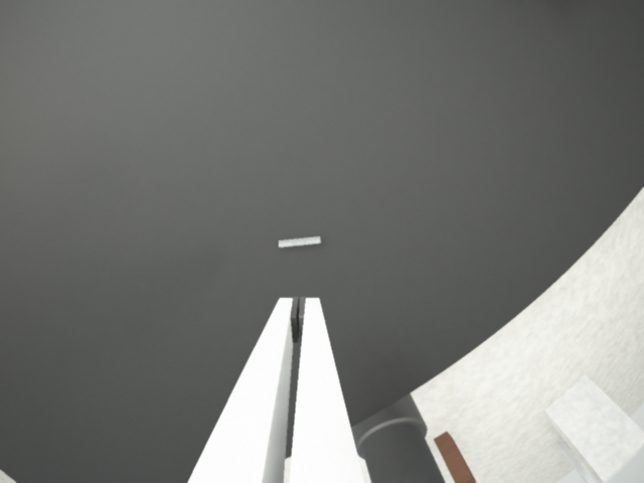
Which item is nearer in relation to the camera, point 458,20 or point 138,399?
point 458,20

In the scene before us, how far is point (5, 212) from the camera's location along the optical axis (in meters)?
0.21

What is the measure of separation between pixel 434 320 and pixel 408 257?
3.09 inches

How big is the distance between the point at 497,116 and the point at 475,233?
0.359ft

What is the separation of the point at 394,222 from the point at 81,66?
29.3 cm

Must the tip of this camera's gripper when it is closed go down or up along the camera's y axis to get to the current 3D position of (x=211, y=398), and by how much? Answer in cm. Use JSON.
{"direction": "down", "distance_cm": 13.4}

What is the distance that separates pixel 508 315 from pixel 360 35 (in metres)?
0.32

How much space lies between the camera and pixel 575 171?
0.28 m

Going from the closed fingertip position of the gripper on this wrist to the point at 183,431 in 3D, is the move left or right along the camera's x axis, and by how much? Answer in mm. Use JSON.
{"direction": "left", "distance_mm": 151}

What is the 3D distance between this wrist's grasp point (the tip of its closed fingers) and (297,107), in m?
0.15

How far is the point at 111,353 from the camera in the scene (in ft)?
0.90

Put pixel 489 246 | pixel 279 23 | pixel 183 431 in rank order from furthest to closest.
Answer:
1. pixel 183 431
2. pixel 489 246
3. pixel 279 23

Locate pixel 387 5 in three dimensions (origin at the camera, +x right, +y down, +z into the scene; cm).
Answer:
(5.1, -18.4, 20.9)

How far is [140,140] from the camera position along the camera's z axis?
0.22m

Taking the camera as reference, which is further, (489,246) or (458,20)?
(489,246)

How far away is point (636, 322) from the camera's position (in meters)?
1.57

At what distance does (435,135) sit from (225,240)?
18.8 centimetres

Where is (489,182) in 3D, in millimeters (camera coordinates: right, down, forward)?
(150, -53, 268)

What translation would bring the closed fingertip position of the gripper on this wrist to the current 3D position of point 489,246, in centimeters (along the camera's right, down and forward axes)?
(16.9, -2.5, 14.9)

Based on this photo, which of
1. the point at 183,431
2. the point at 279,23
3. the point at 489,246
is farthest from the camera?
the point at 183,431

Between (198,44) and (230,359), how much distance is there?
0.27m

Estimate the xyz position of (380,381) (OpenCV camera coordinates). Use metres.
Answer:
(0.062, 0.148, 0.324)

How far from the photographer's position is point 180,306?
266mm

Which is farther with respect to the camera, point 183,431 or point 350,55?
point 183,431

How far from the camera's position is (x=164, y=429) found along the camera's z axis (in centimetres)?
31.3

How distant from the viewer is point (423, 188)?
0.26 meters

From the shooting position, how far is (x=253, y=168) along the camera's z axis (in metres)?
0.24
